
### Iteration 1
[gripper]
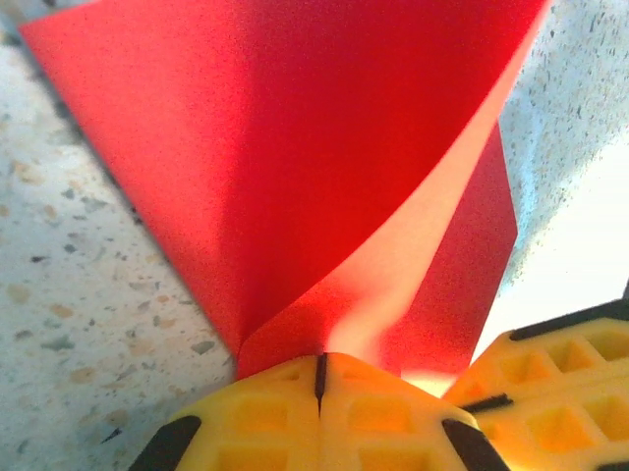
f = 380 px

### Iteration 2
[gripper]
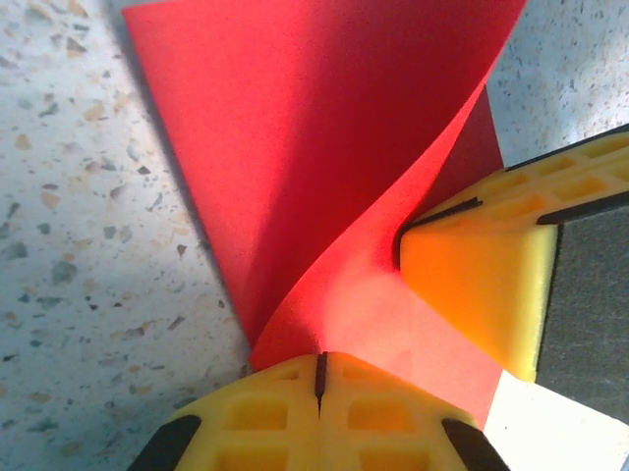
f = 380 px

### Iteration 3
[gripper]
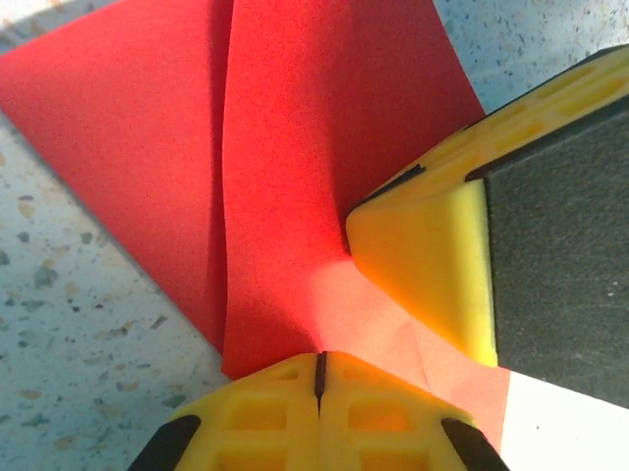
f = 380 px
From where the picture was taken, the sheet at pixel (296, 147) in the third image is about 84 millimeters away.
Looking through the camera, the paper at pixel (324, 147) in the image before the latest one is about 86 millimeters away.
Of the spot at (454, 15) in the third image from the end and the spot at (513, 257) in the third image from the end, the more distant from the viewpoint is the spot at (513, 257) in the third image from the end.
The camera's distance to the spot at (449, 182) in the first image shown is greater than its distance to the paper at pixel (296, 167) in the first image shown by 30 millimeters.
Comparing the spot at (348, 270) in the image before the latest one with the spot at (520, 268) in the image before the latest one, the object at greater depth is the spot at (348, 270) in the image before the latest one.
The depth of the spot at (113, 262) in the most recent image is 71 millimeters.
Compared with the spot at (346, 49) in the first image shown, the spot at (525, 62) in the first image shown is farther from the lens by 47 millimeters.
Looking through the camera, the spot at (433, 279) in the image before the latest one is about 92 millimeters away.
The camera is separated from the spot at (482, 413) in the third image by 126 millimeters.
